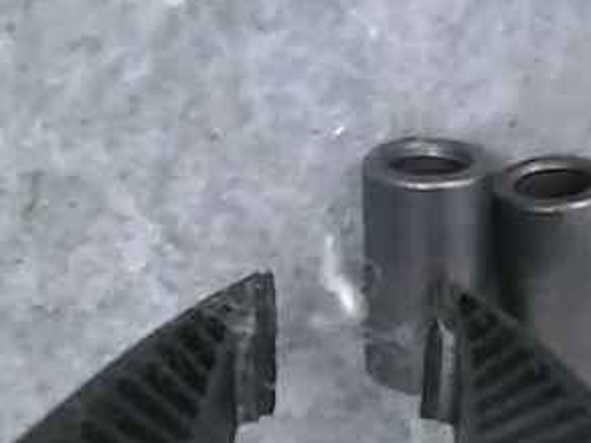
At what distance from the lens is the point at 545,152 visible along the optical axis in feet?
0.448

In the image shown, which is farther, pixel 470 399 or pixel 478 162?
pixel 478 162

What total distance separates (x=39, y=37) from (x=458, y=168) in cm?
6.0

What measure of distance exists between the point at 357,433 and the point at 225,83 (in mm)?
63

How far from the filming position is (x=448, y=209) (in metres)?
0.124

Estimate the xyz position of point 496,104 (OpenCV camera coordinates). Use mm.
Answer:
(30, -17, 133)

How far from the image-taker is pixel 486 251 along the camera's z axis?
5.10 inches

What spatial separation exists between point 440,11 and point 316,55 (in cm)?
1.9

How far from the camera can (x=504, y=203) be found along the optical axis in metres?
0.126

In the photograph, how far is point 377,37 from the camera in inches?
5.02

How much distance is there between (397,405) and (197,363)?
50mm

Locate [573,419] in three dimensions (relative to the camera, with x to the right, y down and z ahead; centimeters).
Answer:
(3.0, 2.1, 9.8)

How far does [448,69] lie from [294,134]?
0.080 feet

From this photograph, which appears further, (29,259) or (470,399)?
(29,259)

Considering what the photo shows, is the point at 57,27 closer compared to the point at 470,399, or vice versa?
the point at 470,399

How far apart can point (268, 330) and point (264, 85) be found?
3.5 centimetres

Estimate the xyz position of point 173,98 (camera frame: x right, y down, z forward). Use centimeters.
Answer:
(-1.7, -1.7, 12.9)

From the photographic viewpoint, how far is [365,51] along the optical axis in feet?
0.420

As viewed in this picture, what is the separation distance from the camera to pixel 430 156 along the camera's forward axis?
0.427ft

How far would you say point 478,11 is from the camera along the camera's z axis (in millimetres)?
127

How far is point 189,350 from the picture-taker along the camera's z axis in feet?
0.374
